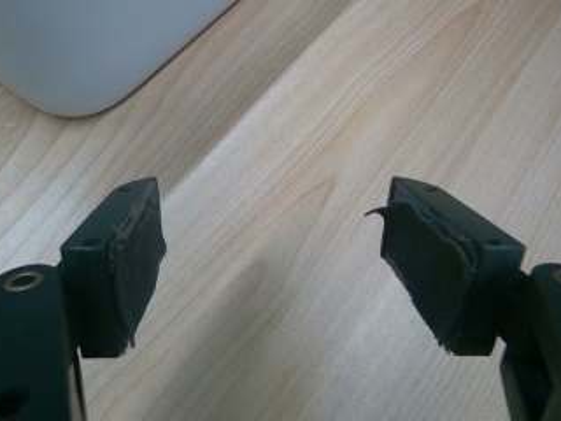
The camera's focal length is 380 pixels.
Input: Which lies at a shorter distance from the camera: the spot at pixel (463, 351) or the spot at pixel (55, 242)? Reply in plain English.
Output: The nearer one is the spot at pixel (463, 351).
Input: Which lies at the greater depth: the spot at pixel (468, 327) or the spot at pixel (386, 164)? Reply in plain English.
Output: I think the spot at pixel (386, 164).
Input: Say which is more distant from the camera: the spot at pixel (88, 199) or the spot at pixel (78, 311). Reply in plain English.
Output: The spot at pixel (88, 199) is further away.
Input: depth from camera for the spot at pixel (130, 178)
[inches] Reply in plain English.
Output: The spot at pixel (130, 178) sits about 6.1 inches away.
Input: Length of the straight line joining the spot at pixel (386, 164) and the spot at pixel (55, 242), in inches? Reply in plain English.
Output: Best guess: 5.6 inches.
Input: How far would I have to move to get from the spot at pixel (130, 178) to the spot at pixel (463, 351) in a straight line, in inches? Reply in plain English.
Output: roughly 5.2 inches
